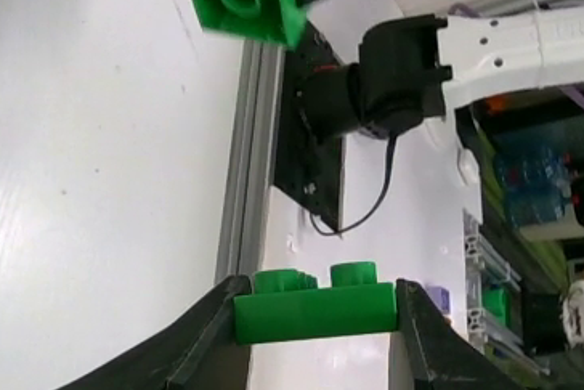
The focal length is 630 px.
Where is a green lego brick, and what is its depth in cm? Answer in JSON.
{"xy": [287, 307], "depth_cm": 12.3}
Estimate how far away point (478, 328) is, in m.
0.938
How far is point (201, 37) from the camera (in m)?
0.502
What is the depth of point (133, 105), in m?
0.425
